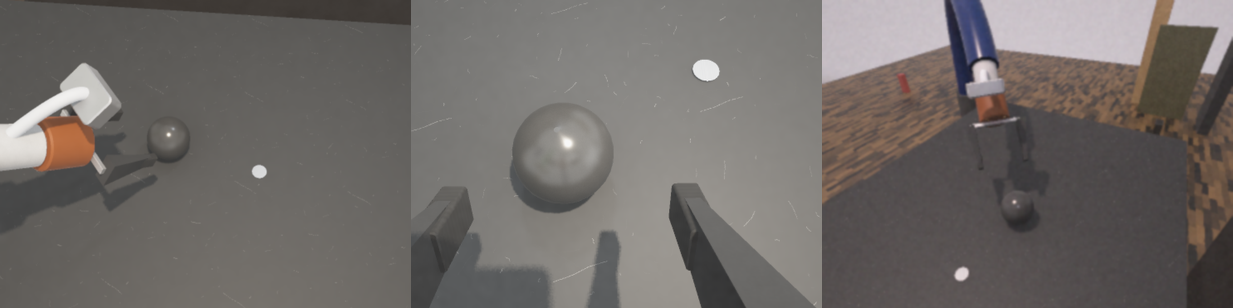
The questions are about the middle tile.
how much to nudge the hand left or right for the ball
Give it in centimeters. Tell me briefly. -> Maybe 0.7 cm left.
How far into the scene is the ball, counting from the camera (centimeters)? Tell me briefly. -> 18.3 cm.
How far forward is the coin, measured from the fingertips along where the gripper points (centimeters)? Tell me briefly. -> 17.1 cm ahead.
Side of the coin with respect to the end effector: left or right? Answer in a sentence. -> That's right.
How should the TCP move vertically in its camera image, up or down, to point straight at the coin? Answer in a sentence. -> That's a move up.
